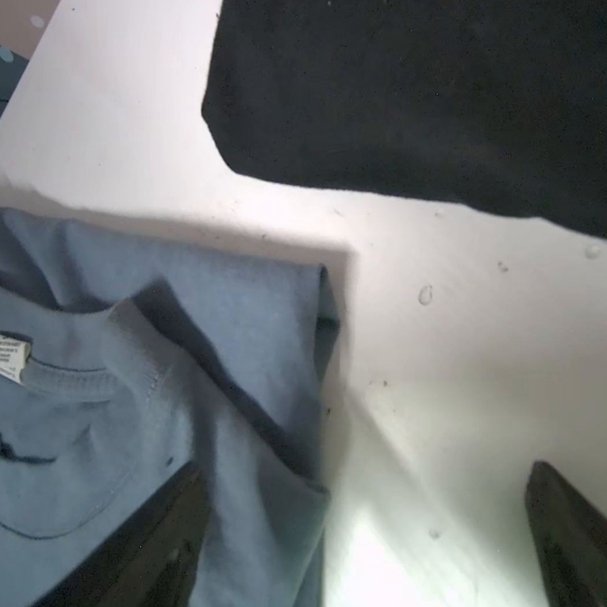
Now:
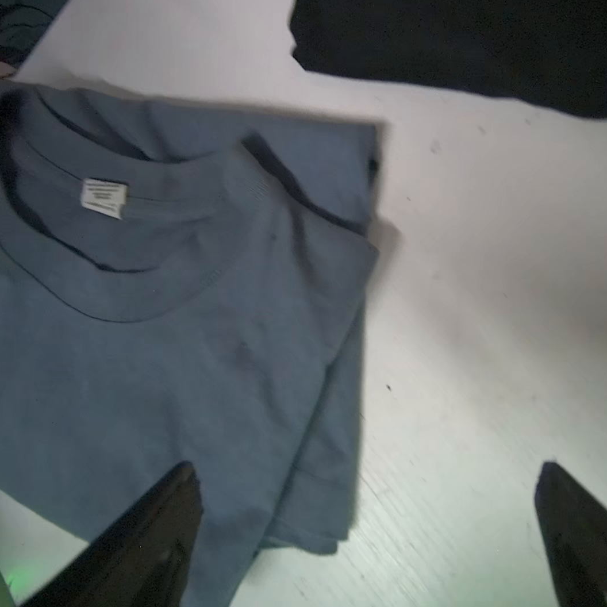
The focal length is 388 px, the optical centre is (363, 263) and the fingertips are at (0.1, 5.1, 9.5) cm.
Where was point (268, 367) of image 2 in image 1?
out of view
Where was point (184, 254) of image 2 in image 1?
[74, 458]
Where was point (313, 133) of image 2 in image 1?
[233, 277]
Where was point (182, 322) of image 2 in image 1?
[72, 556]
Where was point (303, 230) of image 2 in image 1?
[213, 448]
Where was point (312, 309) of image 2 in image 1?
[232, 588]
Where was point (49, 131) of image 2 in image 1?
out of view
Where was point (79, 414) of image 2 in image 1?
out of view
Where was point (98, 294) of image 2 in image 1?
out of view
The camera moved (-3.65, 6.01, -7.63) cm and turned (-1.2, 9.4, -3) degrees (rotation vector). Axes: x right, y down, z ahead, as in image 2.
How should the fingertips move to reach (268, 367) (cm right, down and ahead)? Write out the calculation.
Same point in image 1: out of view, so can't triangulate
Estimated depth ≈ 17.7 cm
Right of the camera ≈ -4.3 cm
Down from the camera ≈ 4.4 cm
From the fingertips = (right, down, depth) − fingertips = (-4.3, 4.4, 17.7) − (0.1, 5.1, 9.5) = (-4.4, -0.7, 8.2) cm
If I closed now, would that point be between the fingertips? no
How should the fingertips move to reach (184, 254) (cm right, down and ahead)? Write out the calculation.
Same point in image 1: (74, 458)
Lens distortion: small
Corrected for the turn = (74, 458) rotated by (1.2, -9.4, 3) degrees = (-48, 458)
Disparity in x = -48 − 184 = -232 px
Pixels from centre = -48 − 363 = -411 px
Depth = (focal length × move right − pixels from centre × move ahead) ÷ disparity = (388 × (-3.65) − (-411) × (-7.63)) ÷ (-232) = (-1416.2 − 3135.93) ÷ (-232) = -4552.13 ÷ (-232) = 19.6 cm
Right of the camera = (x − centre x) × depth ÷ focal length = (184 − 363) × 19.6 ÷ 388 = -9.0 cm
Down from the camera = (y − centre y) × depth ÷ focal length = (254 − 263) × 19.6 ÷ 388 = -0.5 cm
From the fingertips = (right, down, depth) − fingertips = (-9.0, -0.5, 19.6) − (0.1, 5.1, 9.5) = (-9.1, -5.6, 10.1) cm
If I closed now, would that point be between the fingertips? no
